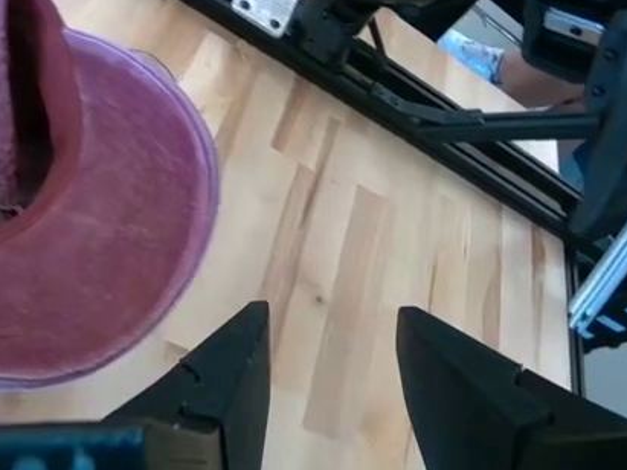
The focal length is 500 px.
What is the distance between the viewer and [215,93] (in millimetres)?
403

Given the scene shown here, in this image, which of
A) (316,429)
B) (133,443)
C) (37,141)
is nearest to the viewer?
(133,443)

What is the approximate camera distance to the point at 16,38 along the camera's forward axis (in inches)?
9.20

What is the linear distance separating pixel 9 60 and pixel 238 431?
0.243 meters

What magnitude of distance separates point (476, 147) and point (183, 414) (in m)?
0.520

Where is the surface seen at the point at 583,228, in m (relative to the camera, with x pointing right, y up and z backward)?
(0.102, 0.003, -0.190)

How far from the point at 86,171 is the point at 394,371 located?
27.3 cm

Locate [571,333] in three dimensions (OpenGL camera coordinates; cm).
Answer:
(26.6, -10.2, -51.6)

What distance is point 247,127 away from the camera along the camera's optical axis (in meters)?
0.407

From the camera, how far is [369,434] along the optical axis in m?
0.353

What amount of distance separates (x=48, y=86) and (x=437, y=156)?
376 millimetres

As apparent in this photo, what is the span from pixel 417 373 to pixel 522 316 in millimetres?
439

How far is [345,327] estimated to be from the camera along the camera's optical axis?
378mm

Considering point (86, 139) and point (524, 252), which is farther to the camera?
point (524, 252)

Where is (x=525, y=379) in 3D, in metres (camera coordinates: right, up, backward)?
(0.031, -0.021, -0.072)

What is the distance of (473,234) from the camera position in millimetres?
499

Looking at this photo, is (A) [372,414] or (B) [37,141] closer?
(B) [37,141]

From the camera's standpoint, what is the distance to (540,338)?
19.28 inches

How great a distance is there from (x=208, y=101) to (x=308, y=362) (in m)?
0.219

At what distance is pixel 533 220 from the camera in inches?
22.01

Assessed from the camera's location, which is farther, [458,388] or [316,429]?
[316,429]

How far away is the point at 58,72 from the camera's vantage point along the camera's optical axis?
22.2 cm

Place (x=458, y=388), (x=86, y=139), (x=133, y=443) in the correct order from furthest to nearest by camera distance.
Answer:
(x=86, y=139), (x=458, y=388), (x=133, y=443)
